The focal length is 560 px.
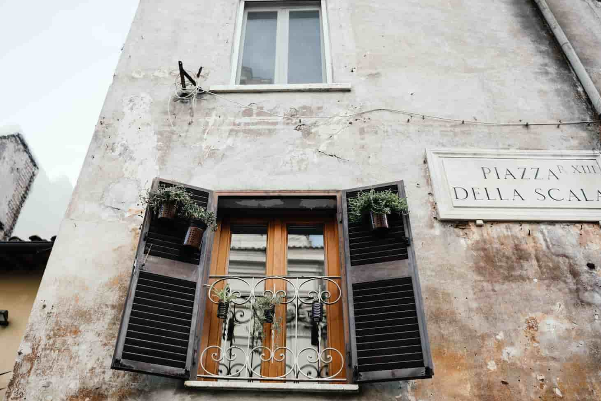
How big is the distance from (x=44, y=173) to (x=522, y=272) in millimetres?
15109

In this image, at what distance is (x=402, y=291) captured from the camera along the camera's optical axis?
439 cm

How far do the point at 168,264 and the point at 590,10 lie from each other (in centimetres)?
654

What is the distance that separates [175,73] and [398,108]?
2.58 metres

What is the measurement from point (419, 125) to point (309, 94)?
124 cm

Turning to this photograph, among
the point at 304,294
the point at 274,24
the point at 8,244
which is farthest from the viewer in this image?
the point at 274,24

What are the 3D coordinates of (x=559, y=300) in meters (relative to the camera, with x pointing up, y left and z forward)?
(-0.82, -2.13, 4.76)

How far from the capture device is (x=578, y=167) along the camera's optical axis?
563 centimetres

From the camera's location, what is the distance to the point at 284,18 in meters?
7.51

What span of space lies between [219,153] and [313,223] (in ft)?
4.02

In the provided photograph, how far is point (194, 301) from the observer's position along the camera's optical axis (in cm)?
441

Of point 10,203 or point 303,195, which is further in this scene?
point 10,203

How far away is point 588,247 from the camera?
5091mm

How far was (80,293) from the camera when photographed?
183 inches

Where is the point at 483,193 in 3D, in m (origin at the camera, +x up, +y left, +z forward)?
(0.07, -1.71, 5.37)

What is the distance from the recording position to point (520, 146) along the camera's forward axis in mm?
5809

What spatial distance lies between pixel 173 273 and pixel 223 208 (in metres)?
1.08

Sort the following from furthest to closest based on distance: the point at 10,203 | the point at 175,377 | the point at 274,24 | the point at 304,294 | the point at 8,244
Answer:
the point at 10,203
the point at 274,24
the point at 8,244
the point at 304,294
the point at 175,377

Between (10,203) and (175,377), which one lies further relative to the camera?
(10,203)

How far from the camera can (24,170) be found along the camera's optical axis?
11.2 metres

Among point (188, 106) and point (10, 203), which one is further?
point (10, 203)

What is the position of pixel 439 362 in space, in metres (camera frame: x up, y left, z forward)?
(-1.24, -1.06, 4.36)

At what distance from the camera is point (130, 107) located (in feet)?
20.0
